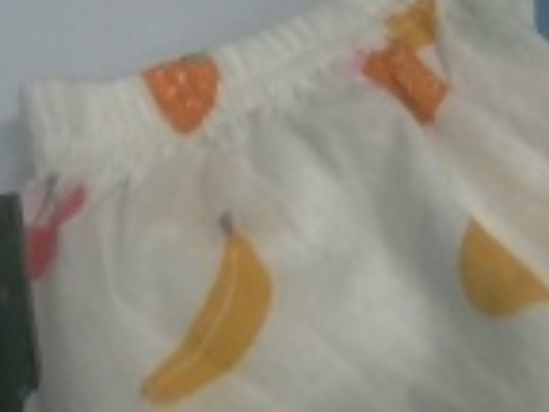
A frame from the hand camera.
**between pixel x=299, y=268 and pixel x=242, y=28 which is further from camera
Answer in JSON.**
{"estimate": "pixel x=242, y=28"}

**For the log: distance between pixel x=242, y=28 and pixel x=20, y=146 in centimetres? A rough figure will do. Answer in JSON.**
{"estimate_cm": 6}

**distance camera pixel x=20, y=146
Use centimetres. A rough figure will do. Answer in JSON.**
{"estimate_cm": 19}

**How far apart, point to point, are pixel x=62, y=391 and pixel x=85, y=284 in centimetres? A rough figure will do. Answer in JSON.**
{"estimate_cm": 2}

**How far does the camera sit from pixel x=474, y=322 in centimetres? A rough figure will do. Answer in JSON.**
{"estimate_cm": 17}

**Checking: how far is pixel x=104, y=181 from my camera right now in centimetres? A rough figure will do. Answer in JSON.**
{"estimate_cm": 19}

